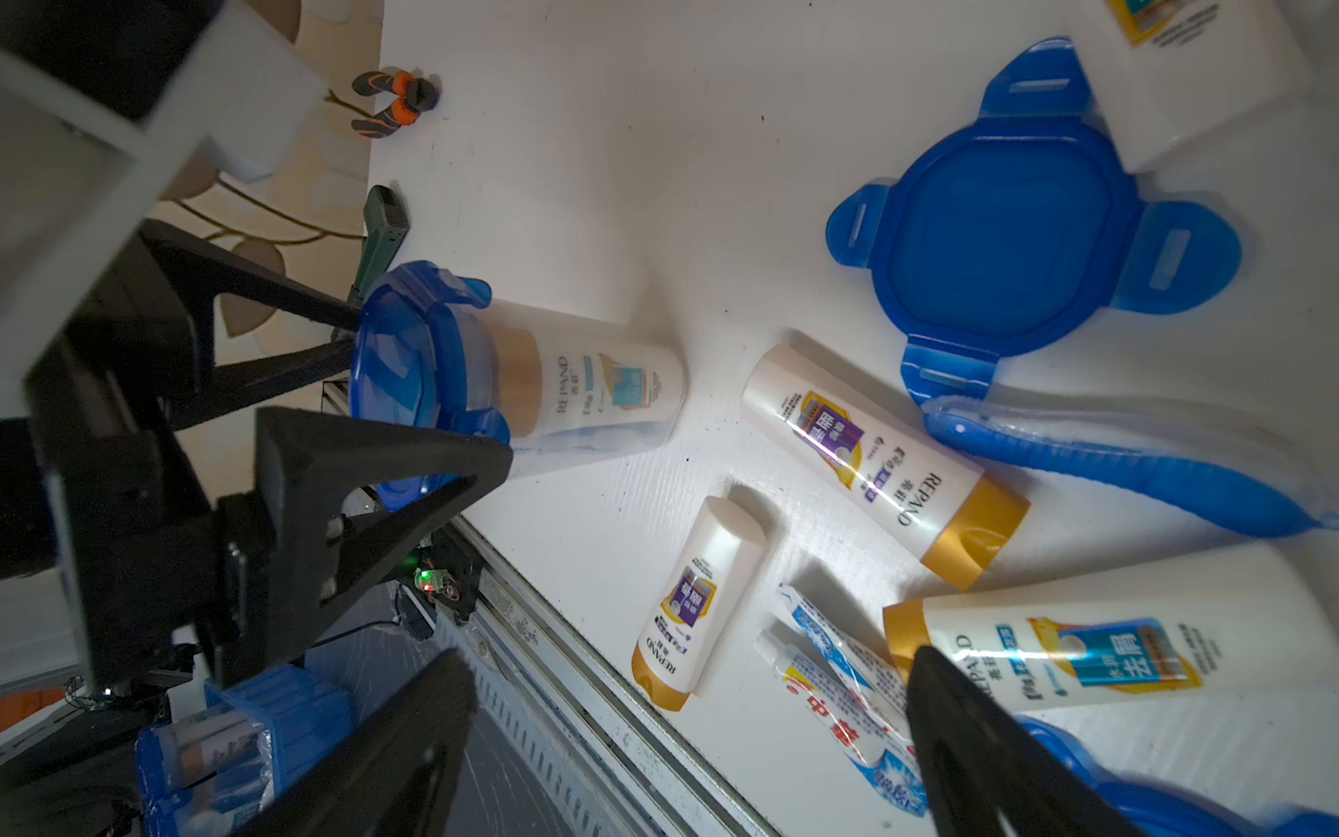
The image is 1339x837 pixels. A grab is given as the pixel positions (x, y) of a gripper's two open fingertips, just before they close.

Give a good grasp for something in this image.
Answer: [[663, 568], [741, 643]]

